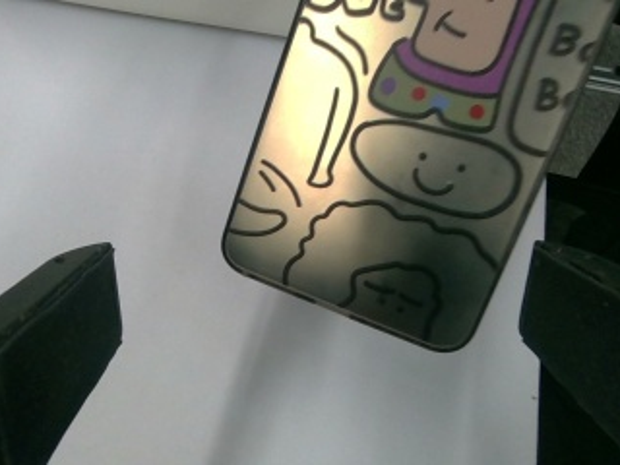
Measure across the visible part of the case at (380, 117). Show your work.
Real span ≈ 7.7 cm
Edges: (276, 76), (539, 181)
Span in pixels = √((539 - 276)² + (181 - 76)²) = 283 px
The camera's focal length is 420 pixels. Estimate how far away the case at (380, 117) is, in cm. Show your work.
Distance from the camera = focal length · real span / span in pixels = 420 · 7.7 / 283 = 11.4 cm
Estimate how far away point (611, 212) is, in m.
0.31
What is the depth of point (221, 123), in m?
0.23
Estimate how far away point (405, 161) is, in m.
0.12
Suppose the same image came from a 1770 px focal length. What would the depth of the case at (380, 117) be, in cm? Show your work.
Distance from the camera = focal length · real span / span in pixels = 1770 · 7.7 / 283 = 48.2 cm
